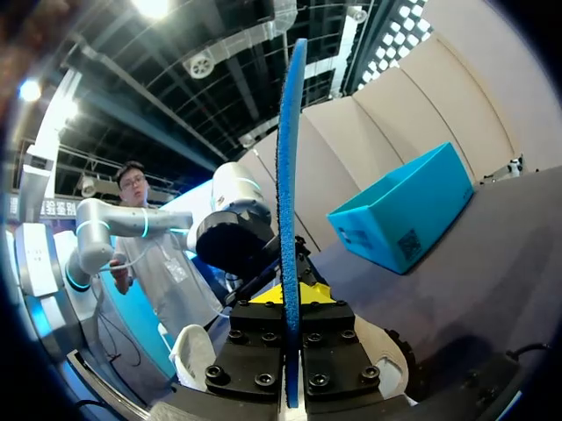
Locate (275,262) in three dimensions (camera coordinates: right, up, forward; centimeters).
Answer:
(-2.2, -5.6, 21.7)

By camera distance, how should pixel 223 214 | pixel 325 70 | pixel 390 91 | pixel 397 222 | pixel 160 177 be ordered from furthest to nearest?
pixel 160 177 → pixel 325 70 → pixel 390 91 → pixel 397 222 → pixel 223 214

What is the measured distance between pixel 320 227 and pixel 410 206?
1576 millimetres

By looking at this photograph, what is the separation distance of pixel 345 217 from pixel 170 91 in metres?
4.656

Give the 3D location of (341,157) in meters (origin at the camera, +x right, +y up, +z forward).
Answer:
(0.468, 0.575, 1.717)

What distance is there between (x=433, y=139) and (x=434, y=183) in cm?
205.7

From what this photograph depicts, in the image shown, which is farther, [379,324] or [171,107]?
[171,107]

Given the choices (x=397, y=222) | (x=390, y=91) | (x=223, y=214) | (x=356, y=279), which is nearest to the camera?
(x=223, y=214)

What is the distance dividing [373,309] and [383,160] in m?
1.957

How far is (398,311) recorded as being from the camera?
20.4 centimetres

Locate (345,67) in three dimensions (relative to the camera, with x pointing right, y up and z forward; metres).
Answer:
(1.645, 4.682, 4.295)

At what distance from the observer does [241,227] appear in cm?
19.2

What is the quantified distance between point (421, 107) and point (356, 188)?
1.364m

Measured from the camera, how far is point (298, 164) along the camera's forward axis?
183.4cm

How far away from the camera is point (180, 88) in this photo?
2858 millimetres

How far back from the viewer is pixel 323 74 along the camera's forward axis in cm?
448.4

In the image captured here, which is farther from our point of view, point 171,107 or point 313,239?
point 171,107

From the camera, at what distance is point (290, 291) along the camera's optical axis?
77 mm

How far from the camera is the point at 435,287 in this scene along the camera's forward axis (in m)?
0.189

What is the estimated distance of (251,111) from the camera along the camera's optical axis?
495.9 centimetres

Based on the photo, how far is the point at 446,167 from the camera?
0.931 feet

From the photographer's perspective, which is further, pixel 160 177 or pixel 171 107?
pixel 160 177

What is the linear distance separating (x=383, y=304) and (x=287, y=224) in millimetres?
257
